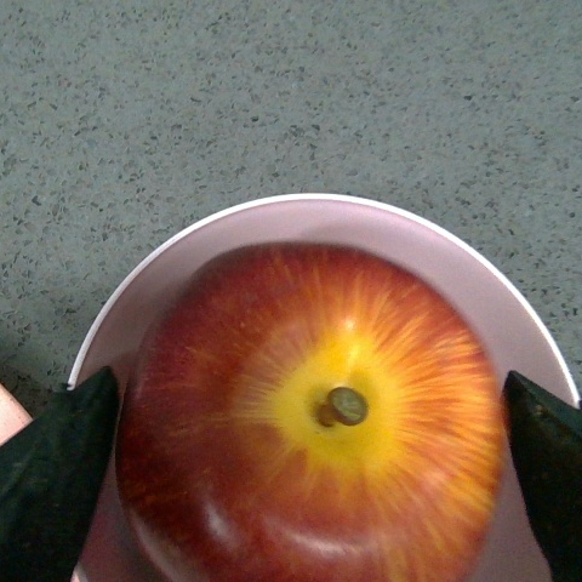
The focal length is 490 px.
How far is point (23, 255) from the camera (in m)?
0.16
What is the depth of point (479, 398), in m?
0.09
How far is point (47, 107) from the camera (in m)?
0.18
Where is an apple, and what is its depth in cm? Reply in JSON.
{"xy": [313, 427], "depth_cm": 8.0}
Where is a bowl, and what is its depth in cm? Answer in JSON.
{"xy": [518, 342], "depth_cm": 11.9}
